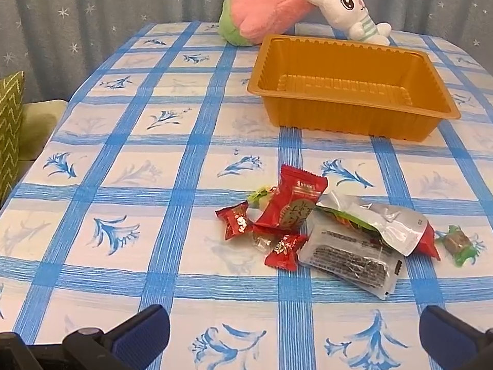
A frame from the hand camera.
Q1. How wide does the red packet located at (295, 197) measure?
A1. 3.5 centimetres

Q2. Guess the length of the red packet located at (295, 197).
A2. 5.4 centimetres

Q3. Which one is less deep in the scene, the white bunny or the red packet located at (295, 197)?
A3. the red packet

